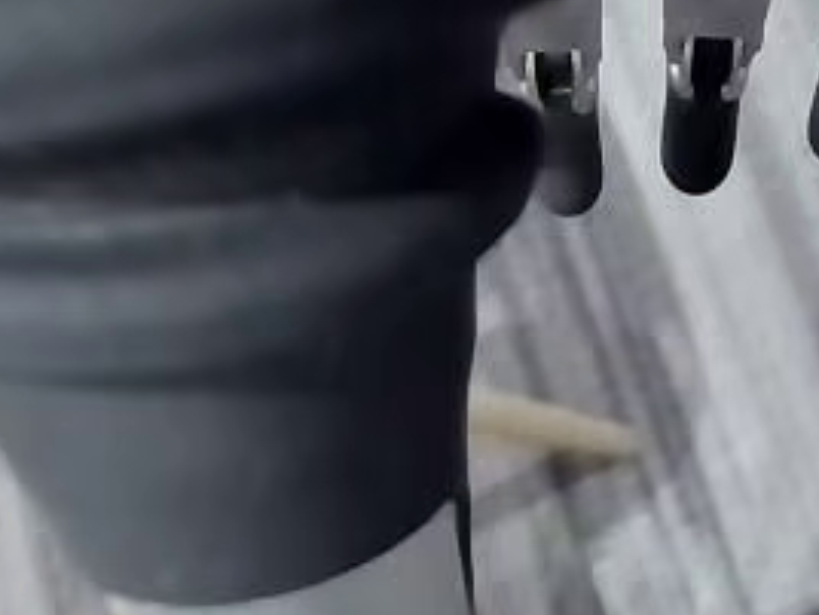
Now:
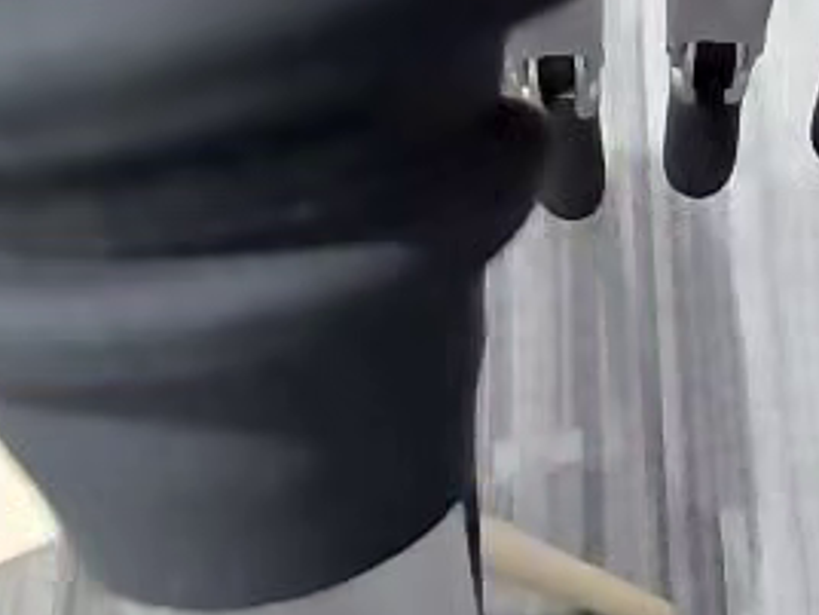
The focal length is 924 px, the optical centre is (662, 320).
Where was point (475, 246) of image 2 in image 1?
on the gripper
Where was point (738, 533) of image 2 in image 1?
[674, 341]
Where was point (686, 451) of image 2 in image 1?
[601, 279]
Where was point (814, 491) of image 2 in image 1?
[733, 277]
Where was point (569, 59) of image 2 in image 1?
on the gripper
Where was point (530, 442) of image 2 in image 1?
hidden
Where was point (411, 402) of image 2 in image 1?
on the gripper
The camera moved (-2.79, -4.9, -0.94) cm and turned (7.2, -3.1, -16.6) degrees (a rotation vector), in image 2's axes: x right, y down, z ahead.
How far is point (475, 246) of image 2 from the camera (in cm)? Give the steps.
In image 1: it moves with the camera, so can't triangulate
Estimated depth ≈ 6.0 cm
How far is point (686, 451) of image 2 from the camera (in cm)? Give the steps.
In image 1: (601, 279)
Lens distortion: small
Corrected for the turn = (601, 279) rotated by (-7.2, 3.1, 16.6) degrees = (648, 385)
Parallax in y = 385 - 451 = -66 px
Pixels from centre = 385 - 320 = 65 px
Depth = (focal length * move down - pixels from centre * move ahead) / parallax = (924 * (-4.9) - 65 * (-0.94)) / (-66) = (-4527.6 - (-61.1)) / (-66) = -4466.5 / (-66) = 67.7 cm
